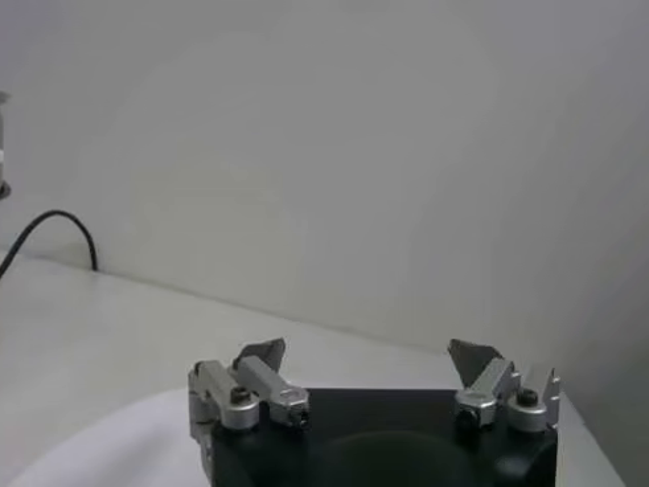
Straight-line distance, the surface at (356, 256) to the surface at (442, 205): 12 cm.
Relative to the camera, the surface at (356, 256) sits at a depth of 55 cm.
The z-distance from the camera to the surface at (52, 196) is 62 cm.
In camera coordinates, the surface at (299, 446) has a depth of 13 cm.
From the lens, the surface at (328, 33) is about 50 cm away.
